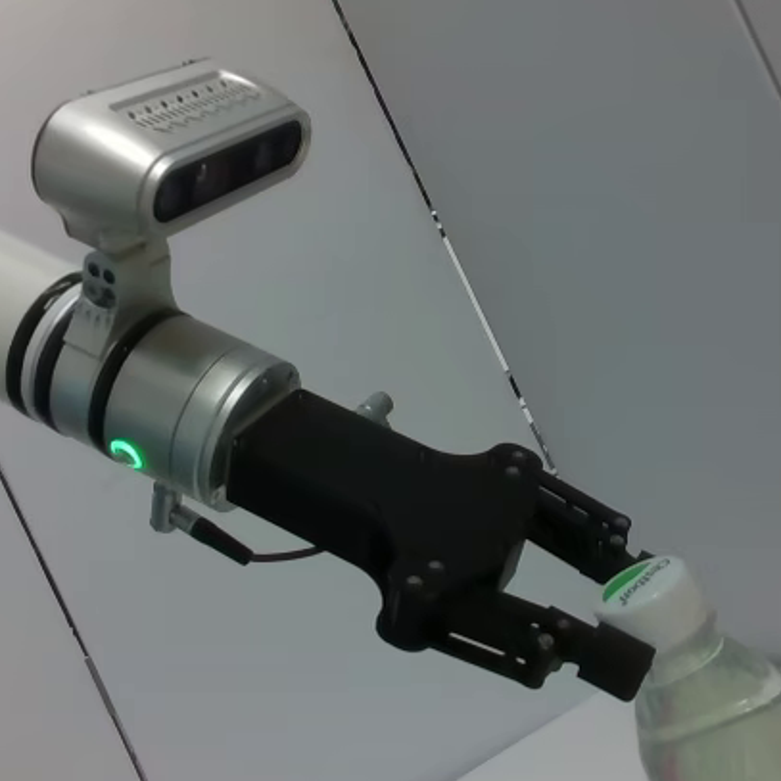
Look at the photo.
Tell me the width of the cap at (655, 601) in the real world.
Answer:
0.029 meters
